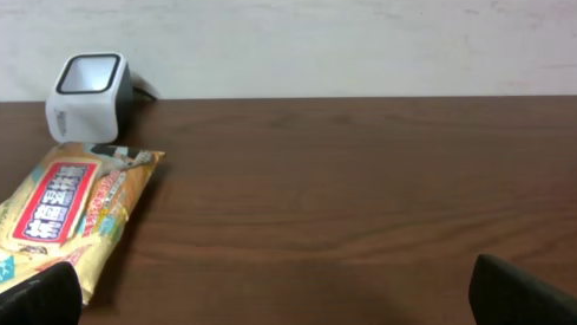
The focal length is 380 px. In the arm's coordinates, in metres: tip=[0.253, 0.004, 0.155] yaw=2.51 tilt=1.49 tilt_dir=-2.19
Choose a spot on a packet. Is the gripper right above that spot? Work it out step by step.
Packet: at (48, 222)
Spot straight below the gripper: below the picture
Error right in the picture ≈ -0.180 m
Error up in the picture ≈ 0.170 m
Picture right, in the arm's axes = (cos(yaw), sin(yaw)) = (cos(2.51), sin(2.51)) = (-0.807, 0.590)
Picture up, in the arm's axes = (-sin(yaw), cos(yaw)) = (-0.590, -0.807)
Move = error right × picture right + error up × picture up = -0.180 × (-0.807, 0.590) + 0.170 × (-0.590, -0.807) = (0.045, -0.243) m
Target = tip + move = (0.253, 0.004) + (0.045, -0.243) = (0.298, -0.239) m
Distance to move = √(0.045² + (-0.243)²) = 0.247 m
Lined up (within 0.02 m)? 0.247 ≥ 0.02, so no
